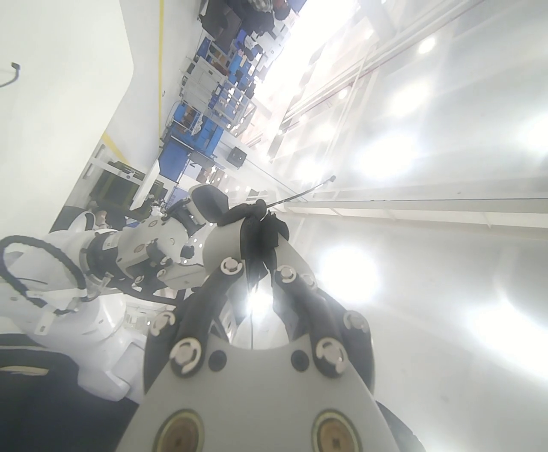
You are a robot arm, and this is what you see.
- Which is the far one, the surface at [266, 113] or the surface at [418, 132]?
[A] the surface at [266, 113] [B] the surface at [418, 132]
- A
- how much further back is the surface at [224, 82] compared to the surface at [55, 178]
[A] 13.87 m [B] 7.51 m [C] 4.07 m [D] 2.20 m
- C
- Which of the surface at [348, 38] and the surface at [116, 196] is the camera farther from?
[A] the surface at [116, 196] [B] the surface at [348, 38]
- B
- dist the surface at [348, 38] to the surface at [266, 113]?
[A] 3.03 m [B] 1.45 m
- A
